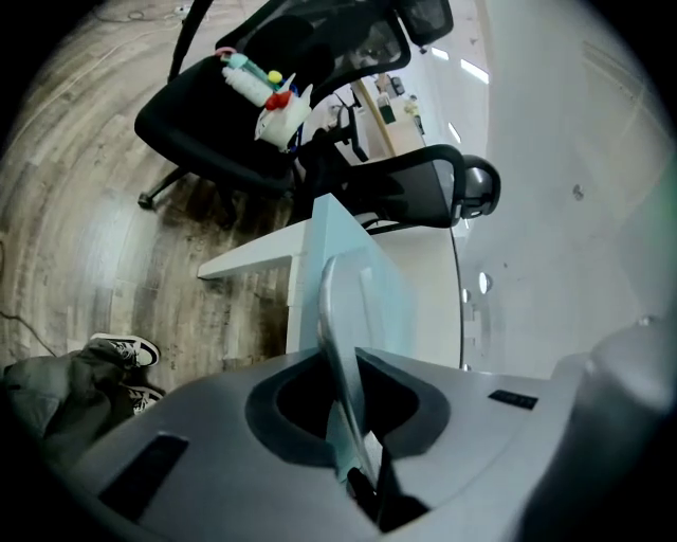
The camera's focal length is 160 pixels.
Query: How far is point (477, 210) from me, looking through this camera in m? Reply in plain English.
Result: Measured from the camera, point (477, 210) is 0.495 m away.
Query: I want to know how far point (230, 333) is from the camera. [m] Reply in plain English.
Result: Point (230, 333) lies at roughly 0.711 m from the camera.
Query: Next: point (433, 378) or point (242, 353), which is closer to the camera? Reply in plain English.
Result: In this photo, of point (433, 378) and point (242, 353), the one closer to the camera is point (433, 378).
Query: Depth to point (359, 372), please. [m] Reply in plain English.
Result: The z-distance from the camera to point (359, 372) is 0.094 m.
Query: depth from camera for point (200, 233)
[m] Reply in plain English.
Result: The photo places point (200, 233) at a depth of 0.643 m.
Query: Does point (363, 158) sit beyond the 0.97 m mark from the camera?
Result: no
